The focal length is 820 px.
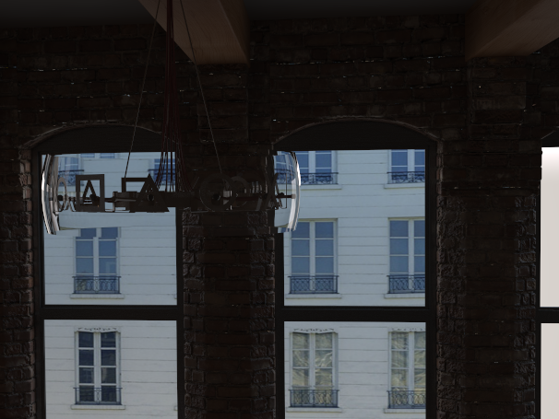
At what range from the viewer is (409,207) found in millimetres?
4837

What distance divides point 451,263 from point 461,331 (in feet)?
1.25

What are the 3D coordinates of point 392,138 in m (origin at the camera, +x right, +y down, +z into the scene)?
(0.65, -0.41, 4.79)

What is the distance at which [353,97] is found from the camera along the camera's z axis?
4.59m

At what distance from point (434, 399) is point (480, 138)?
1531mm

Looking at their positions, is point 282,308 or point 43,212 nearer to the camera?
point 43,212

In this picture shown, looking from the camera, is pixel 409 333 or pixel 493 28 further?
pixel 409 333

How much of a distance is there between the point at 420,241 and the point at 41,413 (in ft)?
8.22

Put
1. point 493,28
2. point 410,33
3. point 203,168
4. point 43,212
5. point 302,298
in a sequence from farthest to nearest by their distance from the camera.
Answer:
point 302,298 → point 410,33 → point 493,28 → point 43,212 → point 203,168

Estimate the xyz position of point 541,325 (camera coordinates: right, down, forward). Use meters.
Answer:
(1.49, 0.67, 4.80)

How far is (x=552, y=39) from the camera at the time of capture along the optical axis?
3.91m

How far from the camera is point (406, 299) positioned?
191 inches

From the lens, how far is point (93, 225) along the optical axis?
7.24 ft

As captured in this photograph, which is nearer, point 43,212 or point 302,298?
point 43,212

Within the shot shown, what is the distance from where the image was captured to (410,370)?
190 inches

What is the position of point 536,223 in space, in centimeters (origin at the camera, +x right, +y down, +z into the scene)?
(146, 8, 478)

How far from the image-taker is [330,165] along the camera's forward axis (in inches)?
191

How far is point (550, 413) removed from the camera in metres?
4.82

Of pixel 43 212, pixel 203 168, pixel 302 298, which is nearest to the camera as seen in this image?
pixel 203 168

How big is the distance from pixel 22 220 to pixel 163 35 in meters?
1.38

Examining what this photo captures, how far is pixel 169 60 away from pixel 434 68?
2380mm

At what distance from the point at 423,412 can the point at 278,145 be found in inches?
70.1

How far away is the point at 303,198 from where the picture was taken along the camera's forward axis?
15.9 ft
